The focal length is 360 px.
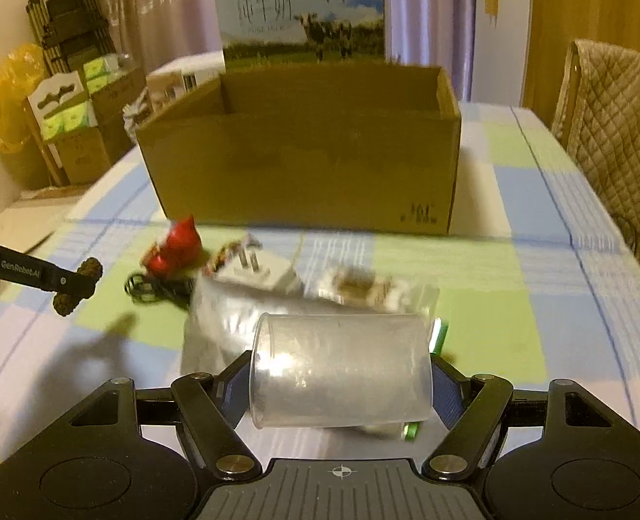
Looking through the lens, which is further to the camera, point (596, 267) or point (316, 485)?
point (596, 267)

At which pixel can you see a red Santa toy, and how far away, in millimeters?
(175, 246), 341 millimeters

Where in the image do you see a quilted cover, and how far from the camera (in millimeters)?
[629, 125], 510 millimeters

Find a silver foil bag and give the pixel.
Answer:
(226,320)

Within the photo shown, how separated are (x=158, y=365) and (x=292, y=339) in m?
0.207

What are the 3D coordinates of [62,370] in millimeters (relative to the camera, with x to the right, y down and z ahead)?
(-246, 101, 271)

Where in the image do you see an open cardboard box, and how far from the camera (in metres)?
(303,164), 0.337 metres

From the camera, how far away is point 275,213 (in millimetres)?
388

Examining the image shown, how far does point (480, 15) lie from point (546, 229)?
1137 mm

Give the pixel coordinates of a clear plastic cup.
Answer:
(340, 369)

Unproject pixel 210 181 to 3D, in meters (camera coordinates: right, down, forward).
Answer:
(-0.118, -0.085, 0.374)

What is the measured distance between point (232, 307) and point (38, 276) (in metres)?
0.135

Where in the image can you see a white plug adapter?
(260, 270)

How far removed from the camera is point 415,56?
4.365 ft

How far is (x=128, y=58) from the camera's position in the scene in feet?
4.118

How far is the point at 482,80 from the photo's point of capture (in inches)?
42.55

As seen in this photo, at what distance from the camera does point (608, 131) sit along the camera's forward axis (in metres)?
0.537

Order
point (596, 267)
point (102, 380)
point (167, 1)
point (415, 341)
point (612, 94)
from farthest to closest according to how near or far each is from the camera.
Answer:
point (167, 1)
point (612, 94)
point (596, 267)
point (102, 380)
point (415, 341)

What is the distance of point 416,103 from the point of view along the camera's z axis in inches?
18.33

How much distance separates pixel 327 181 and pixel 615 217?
0.741 m

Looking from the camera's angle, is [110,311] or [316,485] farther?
[110,311]

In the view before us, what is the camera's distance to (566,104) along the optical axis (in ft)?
1.879

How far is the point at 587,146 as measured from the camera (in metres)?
0.574
